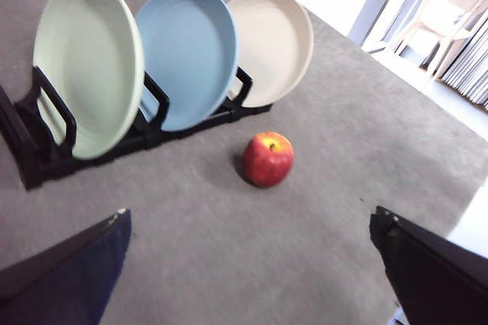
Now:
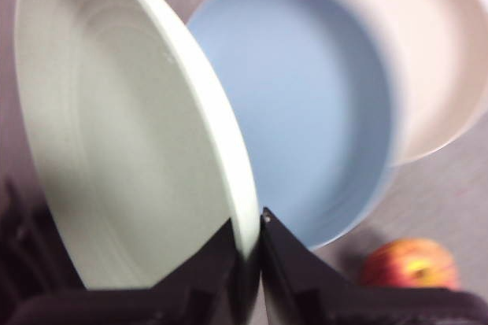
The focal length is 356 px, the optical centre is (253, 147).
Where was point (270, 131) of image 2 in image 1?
[185, 65]
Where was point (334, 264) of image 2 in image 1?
[229, 159]
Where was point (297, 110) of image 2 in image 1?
[198, 51]
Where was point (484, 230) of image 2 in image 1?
[336, 158]
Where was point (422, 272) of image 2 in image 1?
[273, 144]
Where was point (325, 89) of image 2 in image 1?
[211, 37]
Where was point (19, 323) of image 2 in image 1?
on the gripper
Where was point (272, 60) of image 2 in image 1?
[186, 29]
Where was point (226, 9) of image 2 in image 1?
[163, 5]
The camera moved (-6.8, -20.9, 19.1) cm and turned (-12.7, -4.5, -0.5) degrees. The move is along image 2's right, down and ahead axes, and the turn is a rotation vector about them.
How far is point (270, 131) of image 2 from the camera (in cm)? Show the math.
Match in image 1: (185, 65)
Lens distortion: small
Without the rotation = (185, 65) rotated by (12.7, 4.5, 0.5) degrees = (211, -23)
Parallax in y = -23 - 131 = -154 px
Pixels from centre = -23 - 147 = -170 px
Depth = (focal length · move down - pixels from centre · move ahead) / parallax = (356 · (-20.9) - (-170) · 19.1) / (-154) = (-7440.4 - (-3247)) / (-154) = -4193.4 / (-154) = 27.2 cm
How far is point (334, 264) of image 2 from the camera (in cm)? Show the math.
Match in image 1: (229, 159)
Lens distortion: small
Without the rotation = (229, 159) rotated by (12.7, 4.5, 0.5) degrees = (257, 79)
Parallax in y = 79 - 264 = -185 px
Pixels from centre = 79 - 147 = -68 px
Depth = (focal length · move down - pixels from centre · move ahead) / parallax = (356 · (-20.9) - (-68) · 19.1) / (-185) = (-7440.4 - (-1298.8)) / (-185) = -6141.6 / (-185) = 33.2 cm
